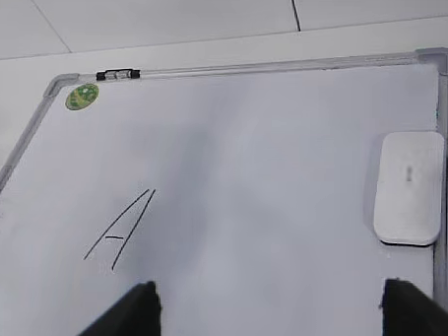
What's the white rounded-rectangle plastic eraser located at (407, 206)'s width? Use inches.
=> In reality, the white rounded-rectangle plastic eraser located at (407, 206) is 2.4 in wide.
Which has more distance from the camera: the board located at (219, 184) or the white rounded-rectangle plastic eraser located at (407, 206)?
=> Given the white rounded-rectangle plastic eraser located at (407, 206) and the board located at (219, 184), the farther one from the lens is the board.
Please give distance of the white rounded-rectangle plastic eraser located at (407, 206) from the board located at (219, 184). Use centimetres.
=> The 3D distance between the white rounded-rectangle plastic eraser located at (407, 206) and the board located at (219, 184) comes to 22.4 cm.
